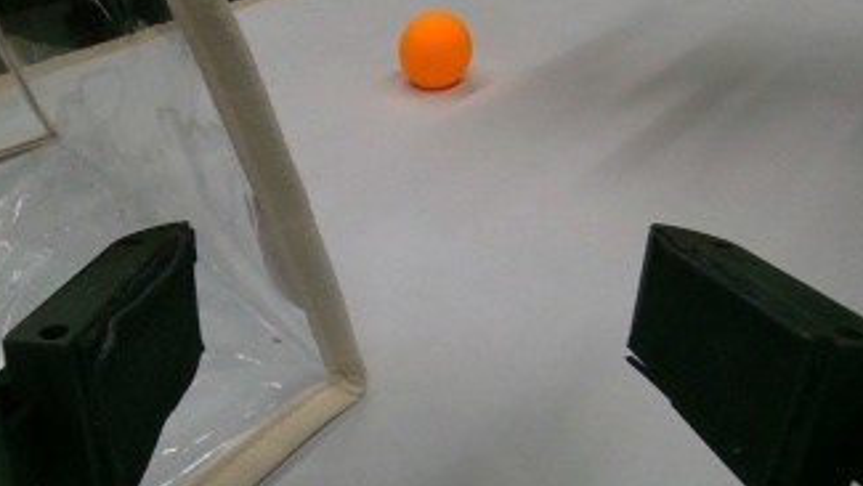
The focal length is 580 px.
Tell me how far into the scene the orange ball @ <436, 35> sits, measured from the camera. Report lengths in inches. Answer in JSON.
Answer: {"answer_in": 11.9}
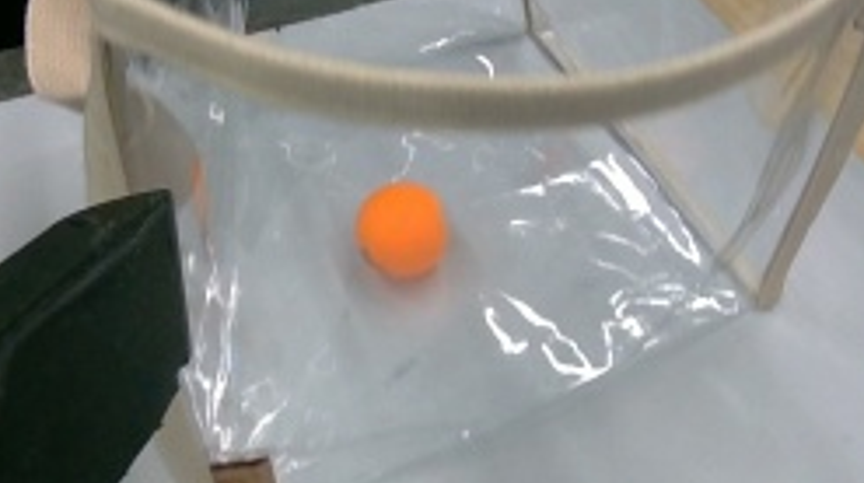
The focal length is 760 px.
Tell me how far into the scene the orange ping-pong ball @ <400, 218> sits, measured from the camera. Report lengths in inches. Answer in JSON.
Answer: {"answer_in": 12.6}
